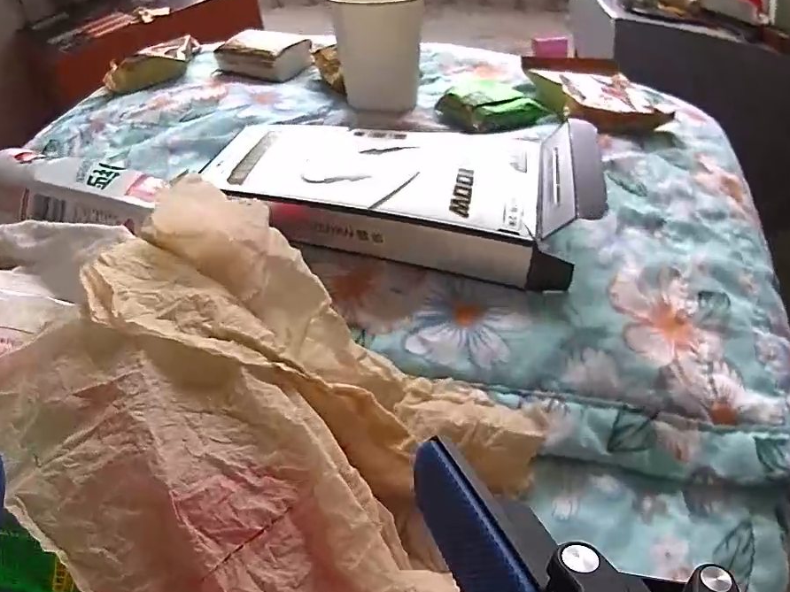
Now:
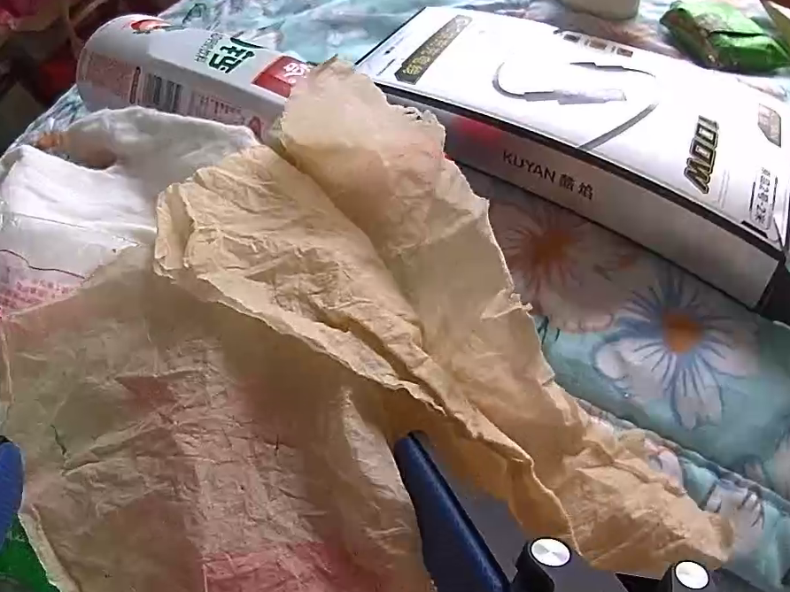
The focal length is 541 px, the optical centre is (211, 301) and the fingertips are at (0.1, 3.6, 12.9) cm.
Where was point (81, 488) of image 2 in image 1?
[58, 472]
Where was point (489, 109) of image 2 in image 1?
[298, 195]
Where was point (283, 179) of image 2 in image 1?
[159, 257]
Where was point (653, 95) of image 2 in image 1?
[421, 163]
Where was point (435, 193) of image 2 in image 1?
[267, 252]
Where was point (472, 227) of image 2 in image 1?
[295, 268]
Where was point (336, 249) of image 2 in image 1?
[210, 293]
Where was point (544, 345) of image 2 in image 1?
[360, 348]
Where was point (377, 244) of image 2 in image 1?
[233, 292]
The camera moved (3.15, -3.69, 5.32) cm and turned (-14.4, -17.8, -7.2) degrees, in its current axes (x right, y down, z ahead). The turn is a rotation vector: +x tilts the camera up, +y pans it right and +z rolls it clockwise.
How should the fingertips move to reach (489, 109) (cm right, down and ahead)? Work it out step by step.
Same point in image 1: (298, 195)
Lens distortion: too large to triangulate
Depth by eye ≈ 17.5 cm
Right of the camera ≈ 10.4 cm
Down from the camera ≈ -7.2 cm
Offset = (right, down, depth) - fingertips = (10.4, -7.2, 17.5) - (0.1, 3.6, 12.9) = (10.3, -10.8, 4.6) cm
Would closing now pinch that exact spot? no
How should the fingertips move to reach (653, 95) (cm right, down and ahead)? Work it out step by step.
Same point in image 1: (421, 163)
Lens distortion: too large to triangulate
Depth by eye ≈ 14.3 cm
Right of the camera ≈ 16.8 cm
Down from the camera ≈ -7.9 cm
Offset = (right, down, depth) - fingertips = (16.8, -7.9, 14.3) - (0.1, 3.6, 12.9) = (16.7, -11.5, 1.4) cm
Would closing now pinch that exact spot? no
